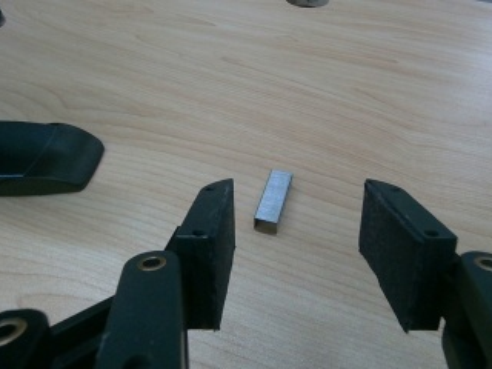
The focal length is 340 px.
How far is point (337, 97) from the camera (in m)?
0.26
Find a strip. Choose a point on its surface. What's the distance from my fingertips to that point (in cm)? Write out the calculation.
Where the fingertips would meet: pixel (296, 203), depth ≈ 11.2 cm
Strip: pixel (275, 202), depth ≈ 17.7 cm
Forward = object depth - fingertip depth = 17.7 - 11.2 = 6.5 cm
Right of the fingertips ≈ -0.6 cm
Down from the fingertips ≈ 0.3 cm
Straight-line distance = sqrt(forward^2 + right^2 + down^2) = sqrt(6.5^2 + (-0.6)^2 + 0.3^2) = 6.5 cm
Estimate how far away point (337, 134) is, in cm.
22.9
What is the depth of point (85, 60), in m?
0.28
